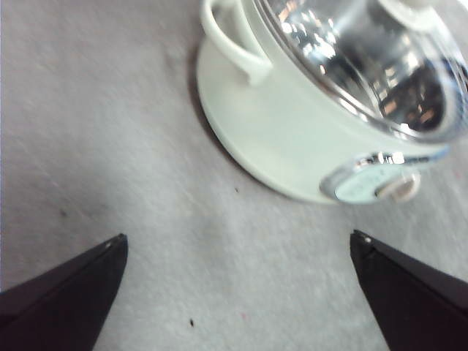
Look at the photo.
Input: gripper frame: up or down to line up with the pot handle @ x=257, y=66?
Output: Up
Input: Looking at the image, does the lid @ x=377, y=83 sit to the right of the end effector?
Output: Yes
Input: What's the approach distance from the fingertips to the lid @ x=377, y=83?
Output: 29.9 centimeters
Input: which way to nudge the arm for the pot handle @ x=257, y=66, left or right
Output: Right
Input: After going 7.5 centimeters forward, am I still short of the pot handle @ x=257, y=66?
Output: Yes
